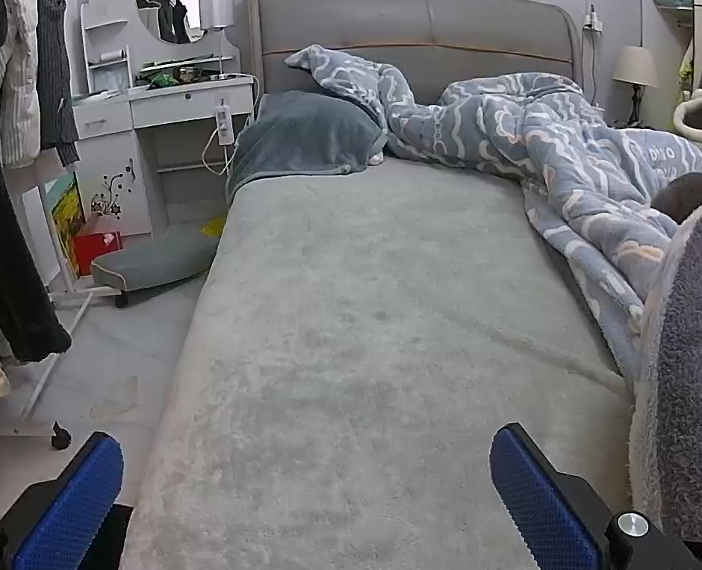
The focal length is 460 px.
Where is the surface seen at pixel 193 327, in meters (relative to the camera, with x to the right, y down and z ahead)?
(-0.197, 0.053, 0.552)

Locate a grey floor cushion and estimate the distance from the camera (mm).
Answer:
(149, 262), 1465 mm

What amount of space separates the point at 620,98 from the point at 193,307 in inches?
95.18

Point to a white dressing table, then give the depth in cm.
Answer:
[172,109], 157.9 cm

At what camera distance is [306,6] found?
165.1 cm

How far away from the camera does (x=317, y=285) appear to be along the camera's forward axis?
59.6 cm

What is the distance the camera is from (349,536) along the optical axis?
0.896 feet

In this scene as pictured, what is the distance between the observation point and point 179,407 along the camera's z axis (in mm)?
410

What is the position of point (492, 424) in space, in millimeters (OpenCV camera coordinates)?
(123, 117, 367)

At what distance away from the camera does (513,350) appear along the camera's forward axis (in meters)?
0.461

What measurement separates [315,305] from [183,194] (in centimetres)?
166.5

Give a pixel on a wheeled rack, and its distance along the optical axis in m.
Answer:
(41, 385), 0.989 m

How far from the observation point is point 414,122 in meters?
1.176

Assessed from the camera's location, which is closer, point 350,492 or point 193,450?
point 350,492

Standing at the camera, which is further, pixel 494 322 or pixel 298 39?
pixel 298 39

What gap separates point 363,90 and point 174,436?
126.5 centimetres

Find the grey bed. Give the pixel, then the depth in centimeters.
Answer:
[343,355], 46.1 centimeters

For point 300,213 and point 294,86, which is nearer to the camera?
point 300,213

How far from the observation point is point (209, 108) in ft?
5.278

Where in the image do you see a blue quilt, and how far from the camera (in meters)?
(567,154), 0.753 meters

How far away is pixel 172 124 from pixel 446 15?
1292 millimetres

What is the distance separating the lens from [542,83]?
1.637 meters
